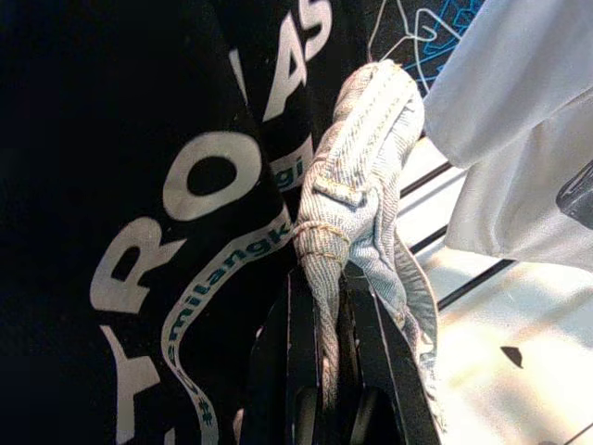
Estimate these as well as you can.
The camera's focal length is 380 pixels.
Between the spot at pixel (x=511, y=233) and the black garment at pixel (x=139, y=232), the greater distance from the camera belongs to the spot at pixel (x=511, y=233).
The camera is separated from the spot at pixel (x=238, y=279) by 135 millimeters.
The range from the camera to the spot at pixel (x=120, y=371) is 131 millimeters.
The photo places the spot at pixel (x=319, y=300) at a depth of 80 millimeters.
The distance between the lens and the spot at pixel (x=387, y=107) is 93 millimeters.
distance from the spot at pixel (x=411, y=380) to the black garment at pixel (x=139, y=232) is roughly 84 millimeters
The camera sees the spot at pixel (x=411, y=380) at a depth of 67 millimeters.
